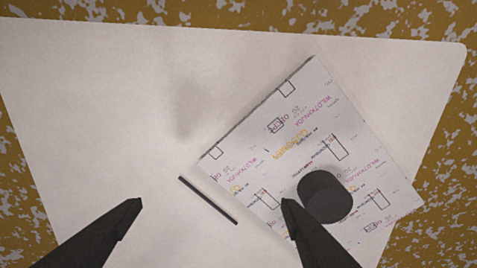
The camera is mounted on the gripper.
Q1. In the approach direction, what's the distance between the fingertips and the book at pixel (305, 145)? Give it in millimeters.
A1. Looks like 55 millimeters.

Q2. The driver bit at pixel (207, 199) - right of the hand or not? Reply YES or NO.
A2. NO.

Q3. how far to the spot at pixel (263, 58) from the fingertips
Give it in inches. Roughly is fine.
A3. Roughly 4 inches.

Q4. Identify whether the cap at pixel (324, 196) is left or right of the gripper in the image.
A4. Easy: right.

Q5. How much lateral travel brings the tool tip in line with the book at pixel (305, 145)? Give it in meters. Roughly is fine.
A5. About 0.07 meters to the right, I think.

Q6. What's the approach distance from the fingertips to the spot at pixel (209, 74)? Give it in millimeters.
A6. The spot at pixel (209, 74) is 62 millimeters ahead.

